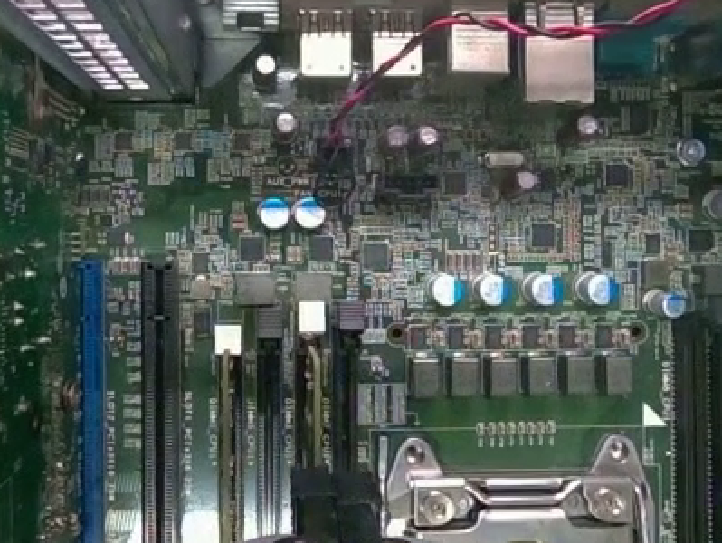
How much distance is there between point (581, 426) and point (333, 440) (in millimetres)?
68

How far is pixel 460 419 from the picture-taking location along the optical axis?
20.1 centimetres

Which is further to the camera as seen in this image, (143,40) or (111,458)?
(111,458)

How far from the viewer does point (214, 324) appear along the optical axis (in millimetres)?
191

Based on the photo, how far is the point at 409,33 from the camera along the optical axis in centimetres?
17.9

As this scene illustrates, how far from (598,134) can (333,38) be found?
0.079m

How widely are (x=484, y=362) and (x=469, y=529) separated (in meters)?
0.044

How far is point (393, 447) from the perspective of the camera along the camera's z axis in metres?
0.199

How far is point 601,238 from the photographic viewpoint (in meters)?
0.204

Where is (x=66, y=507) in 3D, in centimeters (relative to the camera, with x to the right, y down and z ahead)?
(-6.8, 5.5, 16.3)

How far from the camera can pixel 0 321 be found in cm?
12.3

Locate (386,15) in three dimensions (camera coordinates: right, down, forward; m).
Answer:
(0.006, -0.063, 0.175)

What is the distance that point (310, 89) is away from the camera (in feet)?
0.622

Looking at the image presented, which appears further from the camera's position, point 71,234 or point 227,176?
point 227,176

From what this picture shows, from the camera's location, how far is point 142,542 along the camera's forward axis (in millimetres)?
189

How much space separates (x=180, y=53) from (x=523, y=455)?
0.139 m

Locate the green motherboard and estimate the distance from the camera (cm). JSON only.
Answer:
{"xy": [523, 218], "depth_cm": 20.1}

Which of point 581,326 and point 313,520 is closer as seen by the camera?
point 313,520

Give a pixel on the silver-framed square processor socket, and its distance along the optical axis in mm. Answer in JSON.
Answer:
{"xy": [514, 496], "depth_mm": 199}
